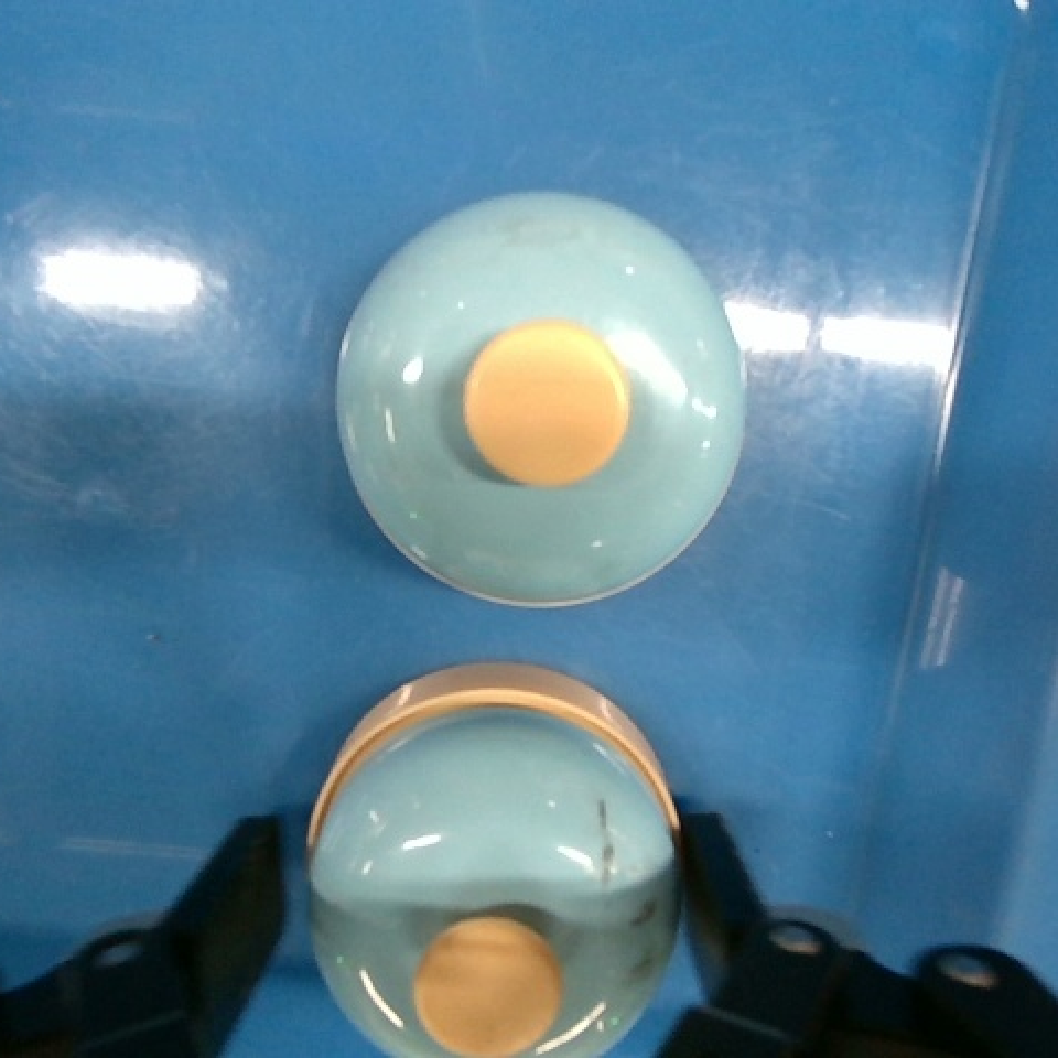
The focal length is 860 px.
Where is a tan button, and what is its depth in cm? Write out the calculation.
Pixel: (490, 986)
Endpoints: (415, 987), (563, 987)
Size in the image = 563 - 415 = 148 px
Actual size ≈ 2.0 cm
Distance = focal length × actual size / size in the image = 860 × 2.0 / 148 = 11.6 cm
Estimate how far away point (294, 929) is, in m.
0.158
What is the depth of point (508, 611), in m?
0.150
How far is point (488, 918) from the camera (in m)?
0.114
